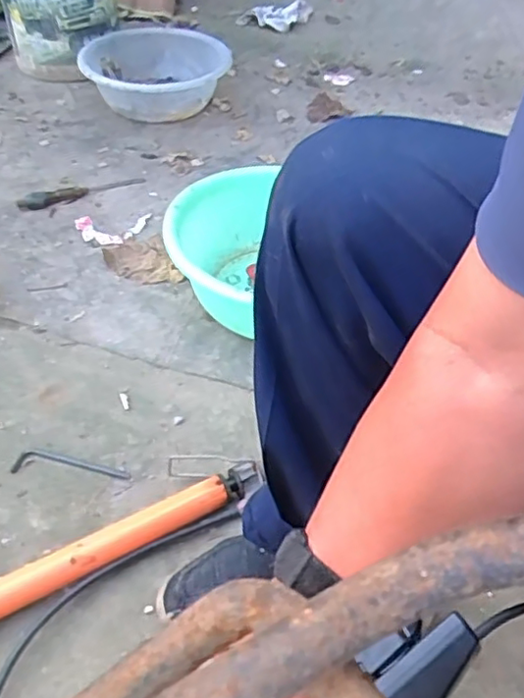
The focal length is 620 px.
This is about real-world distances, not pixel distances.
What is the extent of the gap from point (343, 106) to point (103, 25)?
604 mm

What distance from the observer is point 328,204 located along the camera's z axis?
13.37 inches

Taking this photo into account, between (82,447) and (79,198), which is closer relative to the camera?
(82,447)

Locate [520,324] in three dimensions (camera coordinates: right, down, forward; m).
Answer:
(0.107, -0.010, 0.261)

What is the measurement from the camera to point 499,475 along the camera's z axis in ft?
0.958

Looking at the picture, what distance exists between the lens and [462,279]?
0.945ft

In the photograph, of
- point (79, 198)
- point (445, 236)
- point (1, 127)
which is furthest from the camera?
point (1, 127)

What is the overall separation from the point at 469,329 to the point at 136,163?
109.3 cm

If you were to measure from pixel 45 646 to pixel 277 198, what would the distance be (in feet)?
1.602

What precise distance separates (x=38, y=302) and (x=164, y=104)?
617mm

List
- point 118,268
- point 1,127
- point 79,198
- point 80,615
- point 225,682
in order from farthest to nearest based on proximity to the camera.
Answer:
point 1,127 → point 79,198 → point 118,268 → point 80,615 → point 225,682

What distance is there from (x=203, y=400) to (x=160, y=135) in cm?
74.6

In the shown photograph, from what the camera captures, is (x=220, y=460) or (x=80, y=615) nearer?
(x=80, y=615)

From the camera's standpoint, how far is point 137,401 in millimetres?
816

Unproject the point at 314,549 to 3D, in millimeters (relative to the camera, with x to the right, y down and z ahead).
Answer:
(27, 103, 330)

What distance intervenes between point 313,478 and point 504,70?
5.035 feet

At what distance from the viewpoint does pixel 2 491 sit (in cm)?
71.6

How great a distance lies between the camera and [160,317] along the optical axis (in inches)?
38.07

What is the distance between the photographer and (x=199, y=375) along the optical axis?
85.6 centimetres

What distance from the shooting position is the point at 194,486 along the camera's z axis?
708mm

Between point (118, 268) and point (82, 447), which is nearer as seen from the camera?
point (82, 447)

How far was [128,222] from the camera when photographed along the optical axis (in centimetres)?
110.9

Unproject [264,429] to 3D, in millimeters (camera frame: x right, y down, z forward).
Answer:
(2, 61, 486)
